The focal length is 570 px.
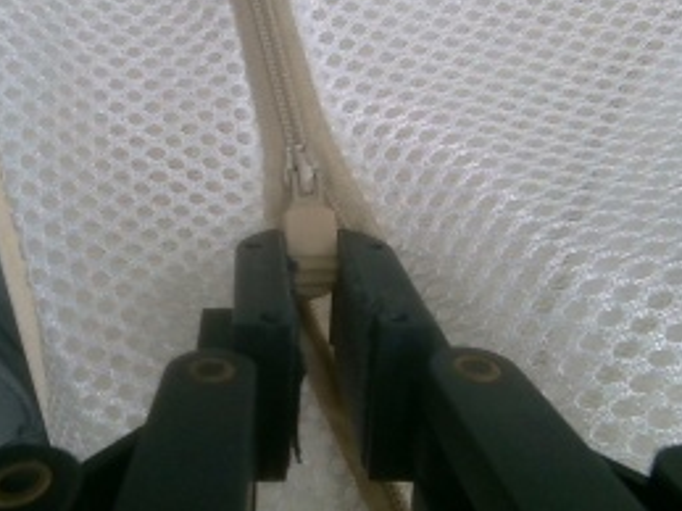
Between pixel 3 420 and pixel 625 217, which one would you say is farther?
pixel 3 420

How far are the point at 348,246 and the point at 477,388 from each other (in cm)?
3.3

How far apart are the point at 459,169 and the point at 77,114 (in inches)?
3.31

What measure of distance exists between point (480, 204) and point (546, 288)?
2.3cm

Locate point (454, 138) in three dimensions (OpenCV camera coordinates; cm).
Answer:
(2.6, -2.8, 13.9)

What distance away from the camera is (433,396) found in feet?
0.221

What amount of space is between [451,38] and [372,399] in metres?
0.100

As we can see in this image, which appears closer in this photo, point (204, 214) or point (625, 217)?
point (204, 214)

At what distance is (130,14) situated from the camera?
0.346 ft

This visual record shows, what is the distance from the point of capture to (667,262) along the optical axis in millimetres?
128

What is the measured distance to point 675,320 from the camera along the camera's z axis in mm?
124

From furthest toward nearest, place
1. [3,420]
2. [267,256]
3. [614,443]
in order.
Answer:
1. [3,420]
2. [614,443]
3. [267,256]

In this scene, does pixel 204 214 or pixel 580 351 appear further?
pixel 580 351

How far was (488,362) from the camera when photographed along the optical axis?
71 millimetres

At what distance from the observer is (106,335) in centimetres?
9.0

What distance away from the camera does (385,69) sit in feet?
0.455

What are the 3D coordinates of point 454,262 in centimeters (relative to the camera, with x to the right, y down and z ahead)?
(2.5, 0.1, 13.4)

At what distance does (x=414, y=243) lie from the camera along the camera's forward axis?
132 millimetres

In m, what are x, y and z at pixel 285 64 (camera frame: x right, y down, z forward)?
(-0.010, -0.035, 0.102)

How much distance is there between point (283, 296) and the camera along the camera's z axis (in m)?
0.078

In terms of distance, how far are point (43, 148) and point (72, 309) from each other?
2.9cm

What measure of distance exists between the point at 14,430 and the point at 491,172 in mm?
178

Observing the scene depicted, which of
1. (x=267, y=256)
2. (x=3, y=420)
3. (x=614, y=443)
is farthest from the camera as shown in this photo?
(x=3, y=420)
